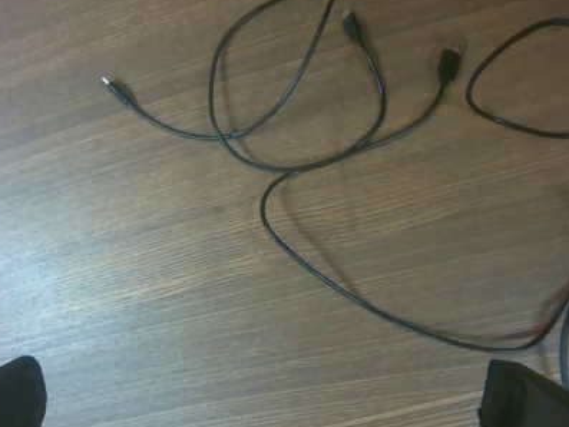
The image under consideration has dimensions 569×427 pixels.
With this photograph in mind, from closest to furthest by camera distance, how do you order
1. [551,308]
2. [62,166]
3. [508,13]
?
[551,308] → [508,13] → [62,166]

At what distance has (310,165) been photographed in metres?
0.351

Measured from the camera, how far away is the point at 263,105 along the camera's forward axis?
36.1 centimetres

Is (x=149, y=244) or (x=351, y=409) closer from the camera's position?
(x=351, y=409)

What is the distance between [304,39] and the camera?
1.188 feet

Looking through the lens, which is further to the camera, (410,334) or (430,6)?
(430,6)

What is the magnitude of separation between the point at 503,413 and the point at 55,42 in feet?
1.391

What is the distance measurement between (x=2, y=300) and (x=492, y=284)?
0.379 m

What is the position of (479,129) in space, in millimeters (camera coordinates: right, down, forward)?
(141, -61, 340)

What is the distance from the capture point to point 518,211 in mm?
331

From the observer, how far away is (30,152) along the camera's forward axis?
38.1 cm

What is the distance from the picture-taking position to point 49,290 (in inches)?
14.45

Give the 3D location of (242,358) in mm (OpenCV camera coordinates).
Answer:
(-31, 108, 344)

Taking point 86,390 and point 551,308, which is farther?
point 86,390

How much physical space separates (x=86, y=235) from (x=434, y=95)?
0.290 metres

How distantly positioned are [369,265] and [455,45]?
0.176m

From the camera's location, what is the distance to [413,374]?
0.329m

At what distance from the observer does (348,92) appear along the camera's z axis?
13.93 inches

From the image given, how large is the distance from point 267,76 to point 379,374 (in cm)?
23.8

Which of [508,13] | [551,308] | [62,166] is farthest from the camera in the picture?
[62,166]

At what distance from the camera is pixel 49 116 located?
38.2cm

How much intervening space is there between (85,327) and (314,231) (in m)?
0.195

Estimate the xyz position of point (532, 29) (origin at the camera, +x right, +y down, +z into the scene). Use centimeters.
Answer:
(18.1, -13.5, 34.2)
